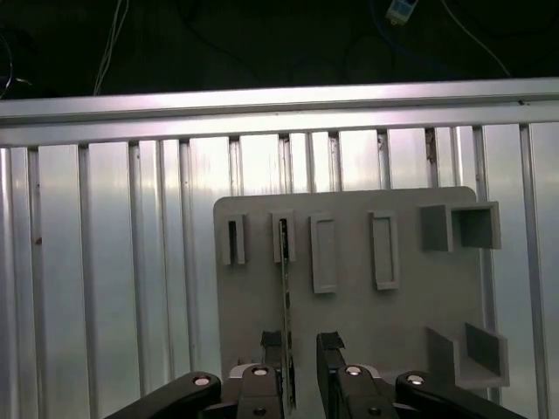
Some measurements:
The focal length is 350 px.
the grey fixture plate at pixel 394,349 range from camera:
27 centimeters
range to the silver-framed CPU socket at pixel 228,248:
silver-framed CPU socket not visible
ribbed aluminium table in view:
Y
